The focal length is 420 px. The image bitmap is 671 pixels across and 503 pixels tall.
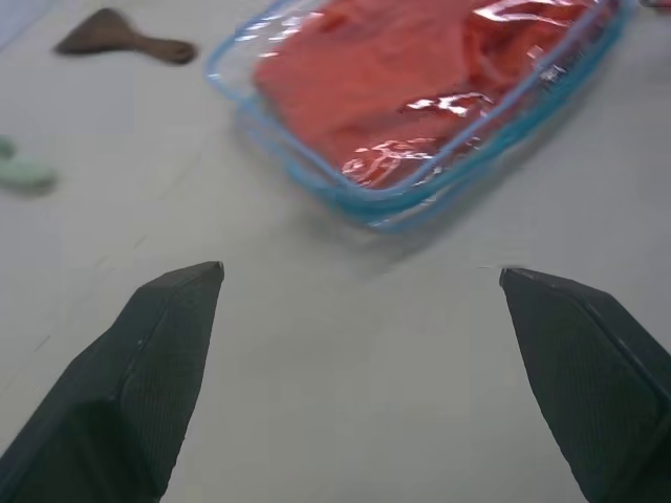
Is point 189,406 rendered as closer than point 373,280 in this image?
Yes

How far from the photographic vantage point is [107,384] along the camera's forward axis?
0.186ft

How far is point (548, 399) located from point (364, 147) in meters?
0.18

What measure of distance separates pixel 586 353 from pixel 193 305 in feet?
0.23

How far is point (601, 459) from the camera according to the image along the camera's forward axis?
0.214 feet

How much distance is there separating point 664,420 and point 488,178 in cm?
19.4

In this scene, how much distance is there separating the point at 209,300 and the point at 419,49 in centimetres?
22.9

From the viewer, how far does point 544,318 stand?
0.270 feet

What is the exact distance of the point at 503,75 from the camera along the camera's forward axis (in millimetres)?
230

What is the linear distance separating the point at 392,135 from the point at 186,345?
0.18 meters

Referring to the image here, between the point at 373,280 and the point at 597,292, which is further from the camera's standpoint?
the point at 373,280

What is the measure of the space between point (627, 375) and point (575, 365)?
11mm

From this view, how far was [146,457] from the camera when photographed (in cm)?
6.2

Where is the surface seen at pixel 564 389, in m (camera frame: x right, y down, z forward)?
(0.042, 0.025, 0.074)

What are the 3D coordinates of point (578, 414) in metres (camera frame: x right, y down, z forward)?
(0.042, 0.028, 0.071)

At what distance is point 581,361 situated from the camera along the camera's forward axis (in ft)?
0.23

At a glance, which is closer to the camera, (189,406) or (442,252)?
(189,406)

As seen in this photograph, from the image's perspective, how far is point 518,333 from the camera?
3.66 inches

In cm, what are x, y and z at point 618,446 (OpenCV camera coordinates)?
(4.3, 3.0, 6.2)

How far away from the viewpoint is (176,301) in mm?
73

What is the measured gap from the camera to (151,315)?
0.07 m
